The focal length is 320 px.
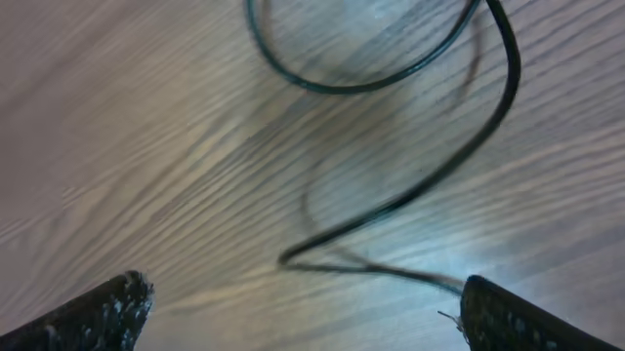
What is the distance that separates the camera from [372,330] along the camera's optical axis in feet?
0.866

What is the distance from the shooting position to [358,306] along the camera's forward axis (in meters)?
0.258

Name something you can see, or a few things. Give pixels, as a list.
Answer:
- long cable (433, 180)

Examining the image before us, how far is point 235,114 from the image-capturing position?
22.1cm

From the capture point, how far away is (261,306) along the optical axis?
0.272 metres

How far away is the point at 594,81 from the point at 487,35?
0.068 meters

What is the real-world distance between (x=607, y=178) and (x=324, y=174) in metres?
0.182

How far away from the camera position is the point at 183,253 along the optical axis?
26.5cm

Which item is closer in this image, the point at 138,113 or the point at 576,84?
the point at 576,84

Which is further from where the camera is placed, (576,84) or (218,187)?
(218,187)

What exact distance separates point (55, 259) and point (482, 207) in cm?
36.4

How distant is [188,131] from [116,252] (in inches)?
5.35

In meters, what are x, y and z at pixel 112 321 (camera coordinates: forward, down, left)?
(0.075, 0.035, 0.047)

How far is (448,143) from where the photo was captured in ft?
0.682

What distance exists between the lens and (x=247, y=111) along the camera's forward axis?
0.220 m

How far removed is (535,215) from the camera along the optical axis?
21.5 centimetres

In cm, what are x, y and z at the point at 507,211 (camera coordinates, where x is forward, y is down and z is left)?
(21.7, 2.6, -13.6)

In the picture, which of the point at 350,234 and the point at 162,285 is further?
the point at 162,285
